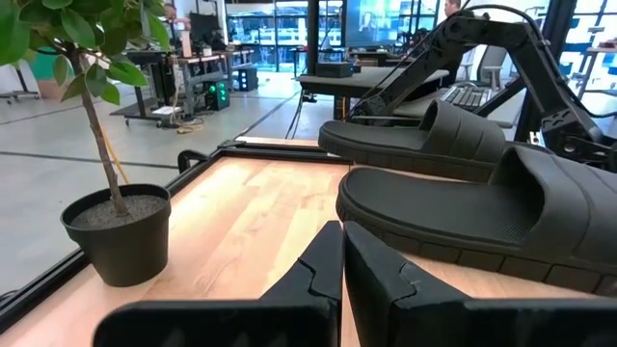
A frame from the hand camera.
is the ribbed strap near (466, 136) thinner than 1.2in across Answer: no
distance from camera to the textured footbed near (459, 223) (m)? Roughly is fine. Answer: Looks like 0.22m.
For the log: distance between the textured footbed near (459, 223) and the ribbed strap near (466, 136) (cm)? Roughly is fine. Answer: Approximately 15cm.
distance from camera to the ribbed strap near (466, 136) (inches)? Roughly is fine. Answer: Depth: 13in.
